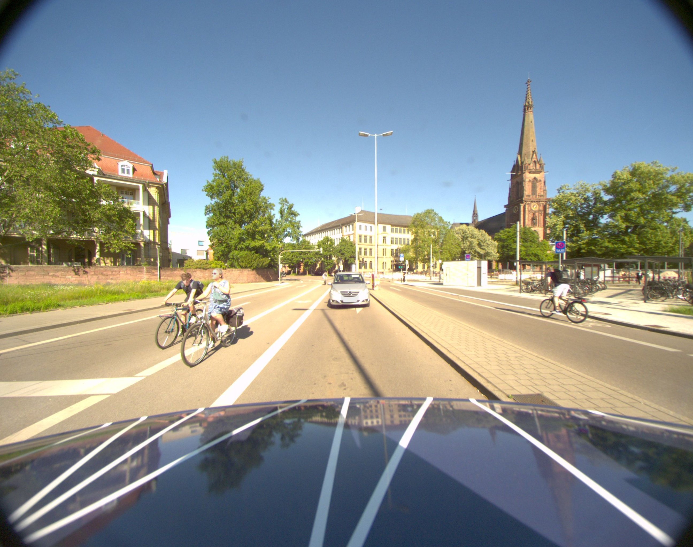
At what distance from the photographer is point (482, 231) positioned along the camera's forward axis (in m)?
74.1

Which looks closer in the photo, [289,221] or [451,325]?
[451,325]

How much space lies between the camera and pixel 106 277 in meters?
25.2

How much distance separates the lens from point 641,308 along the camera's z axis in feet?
39.1

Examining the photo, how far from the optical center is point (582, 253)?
2024 inches

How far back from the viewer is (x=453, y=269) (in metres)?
27.4

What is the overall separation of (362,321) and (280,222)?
41272 millimetres

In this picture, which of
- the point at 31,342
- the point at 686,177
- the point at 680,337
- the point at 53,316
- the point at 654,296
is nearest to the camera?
the point at 680,337

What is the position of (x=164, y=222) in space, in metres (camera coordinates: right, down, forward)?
(-35.60, -10.50, 47.27)

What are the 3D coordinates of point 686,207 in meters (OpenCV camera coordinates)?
(53.17, -10.82, 38.22)

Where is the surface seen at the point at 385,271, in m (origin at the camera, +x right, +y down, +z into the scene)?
(11.71, -1.49, 76.06)

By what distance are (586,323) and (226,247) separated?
6359 centimetres

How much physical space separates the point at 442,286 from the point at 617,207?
43874 mm

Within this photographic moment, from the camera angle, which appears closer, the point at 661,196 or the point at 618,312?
the point at 618,312

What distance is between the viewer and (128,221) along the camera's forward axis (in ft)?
94.8

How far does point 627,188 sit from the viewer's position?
133ft

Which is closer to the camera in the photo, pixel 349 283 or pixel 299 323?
pixel 299 323

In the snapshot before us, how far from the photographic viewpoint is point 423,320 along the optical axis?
25.0ft

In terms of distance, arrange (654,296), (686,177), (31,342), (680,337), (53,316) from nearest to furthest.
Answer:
(680,337), (31,342), (53,316), (654,296), (686,177)

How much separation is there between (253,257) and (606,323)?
39.5 m

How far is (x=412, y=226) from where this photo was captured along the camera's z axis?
7473 cm

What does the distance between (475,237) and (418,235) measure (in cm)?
1758

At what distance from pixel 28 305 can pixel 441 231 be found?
236 feet
